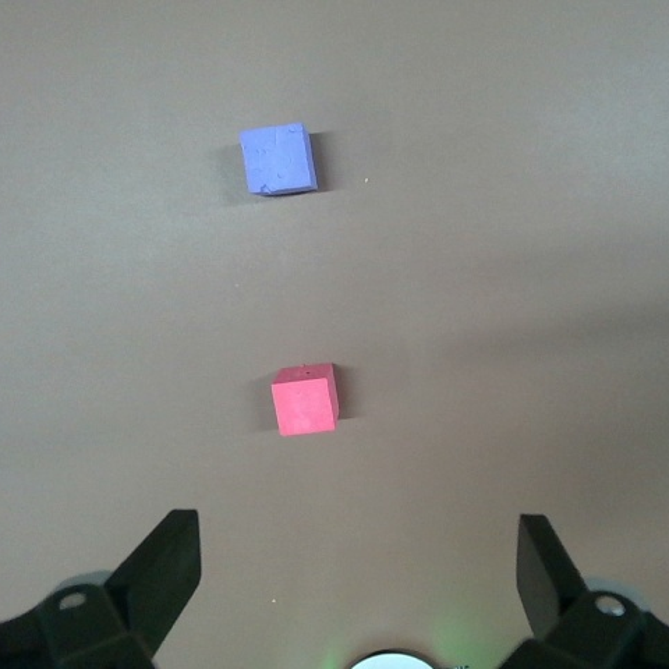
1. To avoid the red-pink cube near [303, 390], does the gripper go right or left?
right
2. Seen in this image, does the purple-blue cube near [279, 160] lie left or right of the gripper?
left
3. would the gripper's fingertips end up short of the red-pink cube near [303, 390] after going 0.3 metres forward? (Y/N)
Y
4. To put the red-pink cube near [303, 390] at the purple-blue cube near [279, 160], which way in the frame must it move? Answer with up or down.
up
